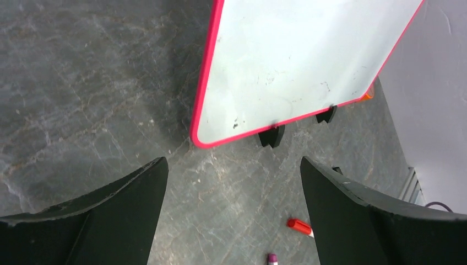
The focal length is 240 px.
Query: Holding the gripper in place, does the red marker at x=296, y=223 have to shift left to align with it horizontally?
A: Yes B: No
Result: A: Yes
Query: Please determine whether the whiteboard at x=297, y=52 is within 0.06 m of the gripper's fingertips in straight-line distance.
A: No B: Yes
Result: A: No
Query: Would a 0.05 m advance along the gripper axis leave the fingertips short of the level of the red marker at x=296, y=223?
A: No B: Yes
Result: A: No
